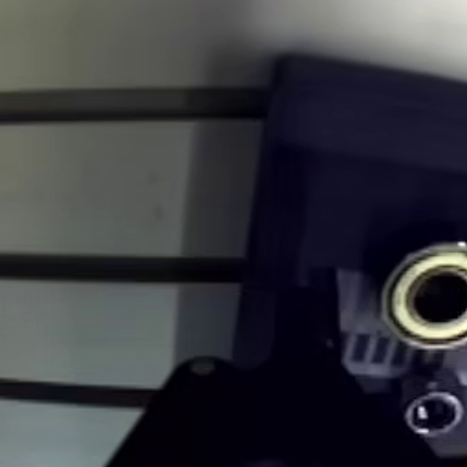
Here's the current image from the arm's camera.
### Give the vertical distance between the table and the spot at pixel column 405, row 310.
2.0cm.

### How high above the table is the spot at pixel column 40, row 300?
0.0cm.

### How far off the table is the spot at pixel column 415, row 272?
2.0cm.

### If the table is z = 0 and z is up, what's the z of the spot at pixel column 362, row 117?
3.0cm.

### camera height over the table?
17.3cm.

